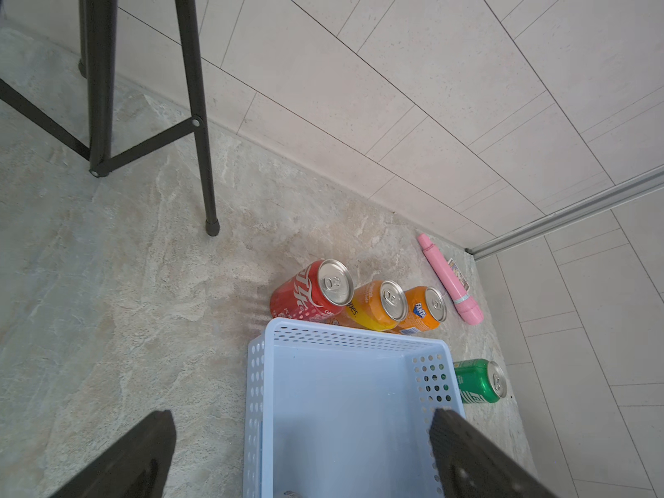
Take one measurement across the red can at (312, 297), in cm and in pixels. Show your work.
True size ≈ 5.9 cm
Edge pixels: (296, 274), (327, 317)
Size in the image = √((327 - 296)² + (317 - 274)²) = 53 px
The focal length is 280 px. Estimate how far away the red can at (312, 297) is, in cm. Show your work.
Depth = focal length × true size / size in the image = 280 × 5.9 / 53 = 31.2 cm
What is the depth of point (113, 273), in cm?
29.7
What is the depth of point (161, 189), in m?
0.361
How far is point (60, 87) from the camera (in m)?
0.335
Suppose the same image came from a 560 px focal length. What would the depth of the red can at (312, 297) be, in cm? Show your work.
Depth = focal length × true size / size in the image = 560 × 5.9 / 53 = 62.3 cm
